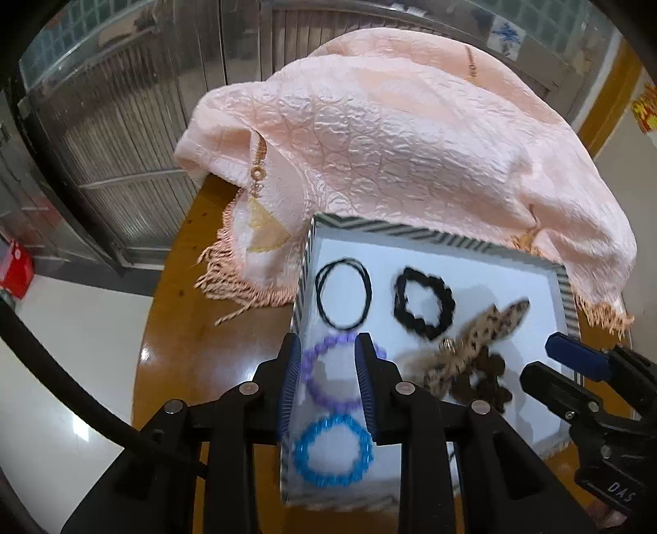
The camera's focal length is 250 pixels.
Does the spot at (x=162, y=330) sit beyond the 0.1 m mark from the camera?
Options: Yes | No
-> Yes
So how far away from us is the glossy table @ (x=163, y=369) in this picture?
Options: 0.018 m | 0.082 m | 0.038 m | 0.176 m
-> 0.176 m
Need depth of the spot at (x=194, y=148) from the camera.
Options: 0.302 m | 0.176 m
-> 0.176 m
